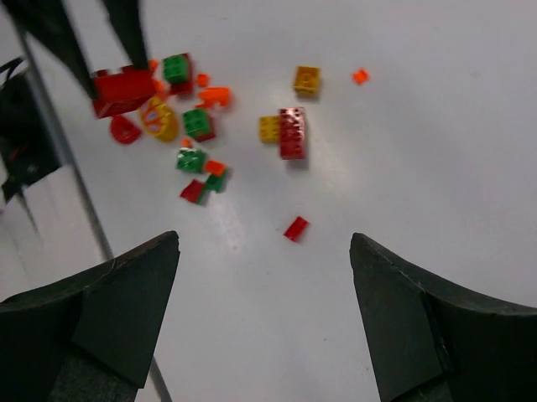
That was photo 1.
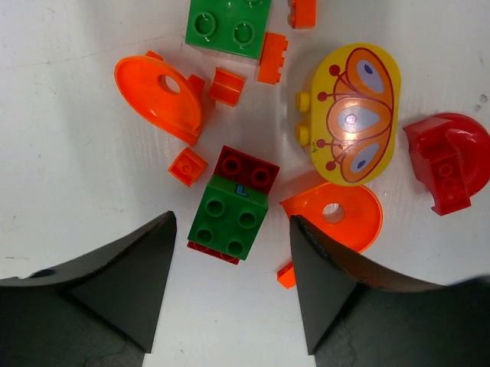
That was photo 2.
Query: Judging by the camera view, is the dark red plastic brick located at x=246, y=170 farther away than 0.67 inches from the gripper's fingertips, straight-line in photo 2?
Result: Yes.
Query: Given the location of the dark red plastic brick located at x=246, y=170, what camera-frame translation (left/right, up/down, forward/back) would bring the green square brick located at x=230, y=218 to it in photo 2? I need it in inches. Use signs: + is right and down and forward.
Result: 0.3, -0.9, 0.5
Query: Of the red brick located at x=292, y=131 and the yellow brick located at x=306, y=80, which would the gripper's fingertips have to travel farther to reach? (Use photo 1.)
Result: yellow brick
